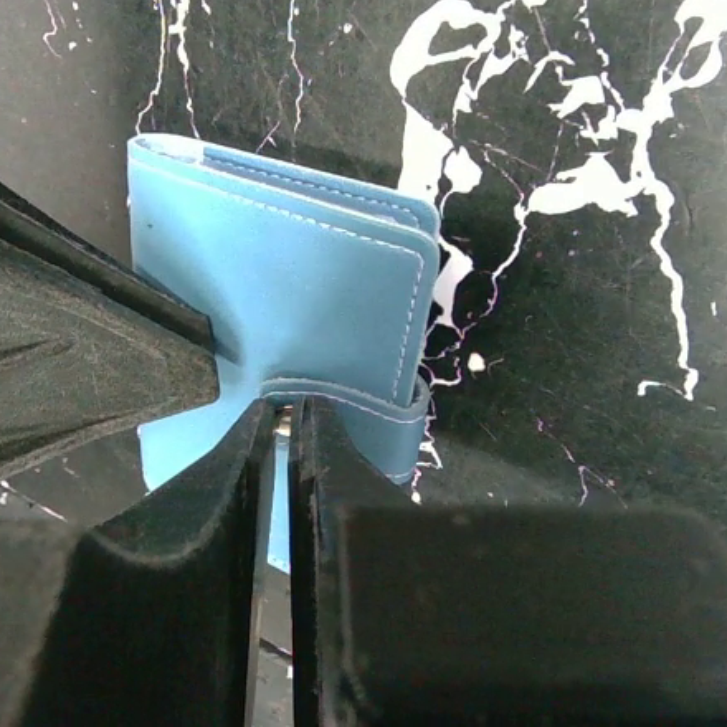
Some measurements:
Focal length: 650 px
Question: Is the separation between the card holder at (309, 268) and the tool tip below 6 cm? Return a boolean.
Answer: True

